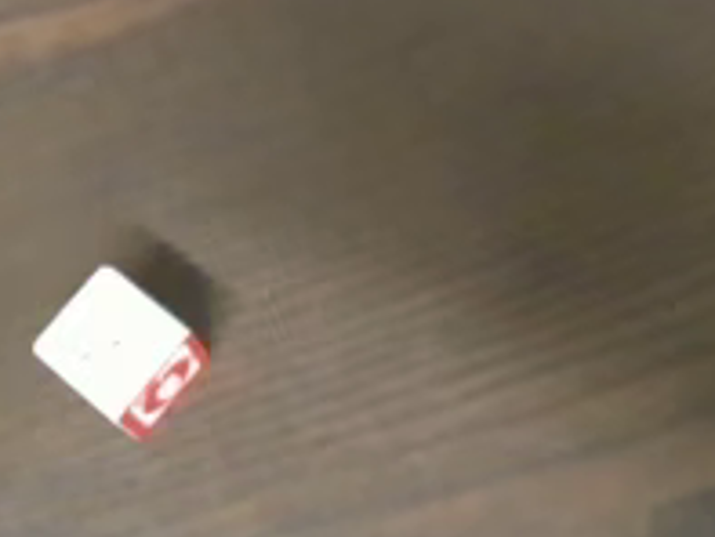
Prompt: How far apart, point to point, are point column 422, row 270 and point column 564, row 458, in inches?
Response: The Euclidean distance from point column 422, row 270 to point column 564, row 458 measures 2.4 in.

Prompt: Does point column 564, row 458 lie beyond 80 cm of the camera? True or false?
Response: false

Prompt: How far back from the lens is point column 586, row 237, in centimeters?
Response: The depth of point column 586, row 237 is 33.0 cm.

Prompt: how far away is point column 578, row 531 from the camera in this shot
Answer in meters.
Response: In this image, the depth of point column 578, row 531 is roughly 0.307 m.

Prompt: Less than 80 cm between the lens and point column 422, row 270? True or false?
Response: true

